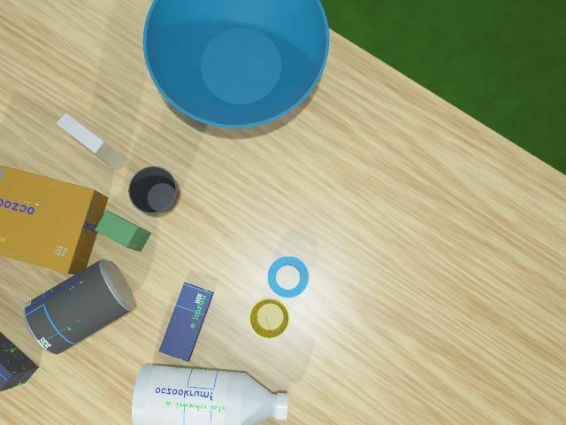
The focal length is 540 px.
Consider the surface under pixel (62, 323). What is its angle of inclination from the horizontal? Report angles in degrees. 20°
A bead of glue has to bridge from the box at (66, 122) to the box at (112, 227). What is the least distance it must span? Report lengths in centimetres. 6.4 centimeters
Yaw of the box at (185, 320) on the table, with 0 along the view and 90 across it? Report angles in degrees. 18°
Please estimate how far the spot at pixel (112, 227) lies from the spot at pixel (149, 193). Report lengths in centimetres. 8.4 centimeters
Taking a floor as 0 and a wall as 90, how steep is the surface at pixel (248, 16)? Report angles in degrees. 47°
